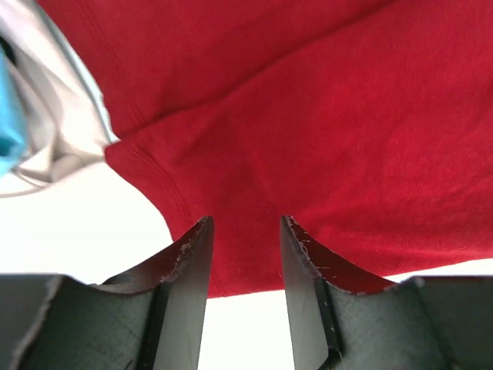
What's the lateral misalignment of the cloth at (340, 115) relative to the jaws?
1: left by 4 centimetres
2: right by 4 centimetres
2: right by 4 centimetres
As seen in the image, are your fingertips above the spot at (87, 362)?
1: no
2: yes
2: yes
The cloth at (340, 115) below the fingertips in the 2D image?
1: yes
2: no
2: no
